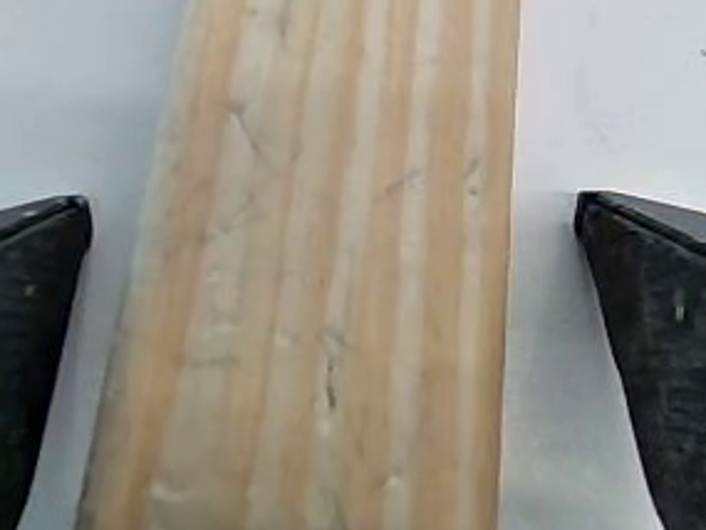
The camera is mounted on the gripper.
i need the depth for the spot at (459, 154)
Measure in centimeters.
~8.6 cm.
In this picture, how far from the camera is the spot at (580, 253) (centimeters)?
~10.4 cm.
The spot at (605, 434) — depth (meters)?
~0.098 m.
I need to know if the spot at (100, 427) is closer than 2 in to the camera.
No.
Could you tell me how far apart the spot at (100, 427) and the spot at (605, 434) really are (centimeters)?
~6.1 cm.
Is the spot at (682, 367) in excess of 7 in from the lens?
No.
